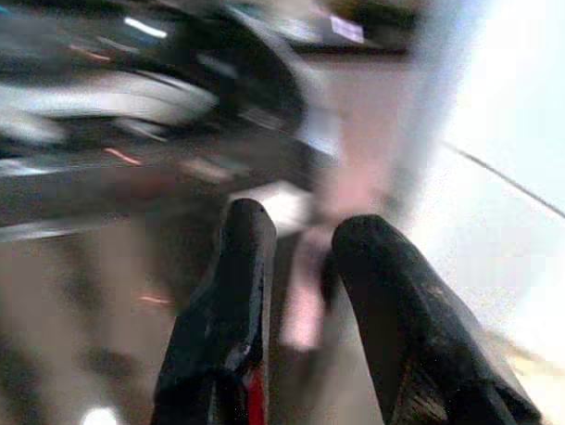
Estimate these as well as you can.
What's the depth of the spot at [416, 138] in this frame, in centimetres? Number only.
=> 30.8
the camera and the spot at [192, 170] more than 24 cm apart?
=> Yes.
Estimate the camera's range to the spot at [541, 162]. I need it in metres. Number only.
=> 0.230
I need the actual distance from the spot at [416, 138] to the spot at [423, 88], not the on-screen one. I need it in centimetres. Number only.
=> 3.9
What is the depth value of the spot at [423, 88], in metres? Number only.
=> 0.294
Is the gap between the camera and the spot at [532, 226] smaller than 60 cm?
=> Yes.
